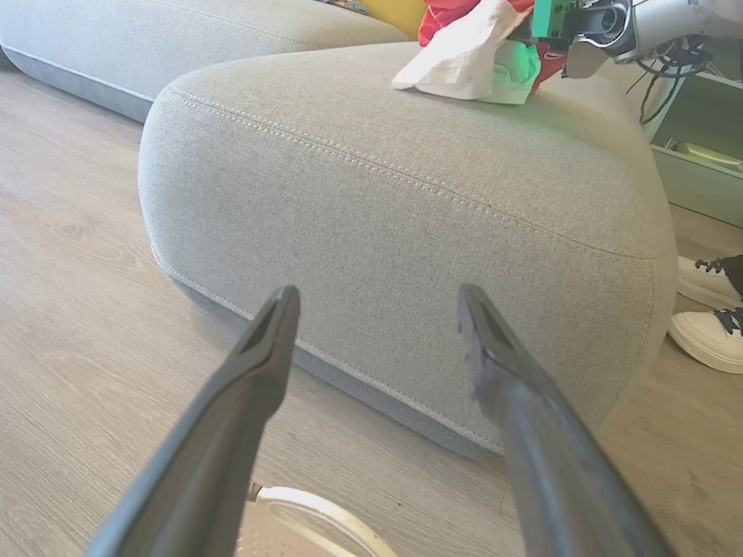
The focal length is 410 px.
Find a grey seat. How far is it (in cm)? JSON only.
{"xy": [401, 187], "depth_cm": 33.5}
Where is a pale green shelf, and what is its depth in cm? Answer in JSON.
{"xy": [722, 187], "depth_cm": 137.8}
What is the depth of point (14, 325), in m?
0.532
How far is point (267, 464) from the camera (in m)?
0.453
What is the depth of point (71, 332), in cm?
54.1
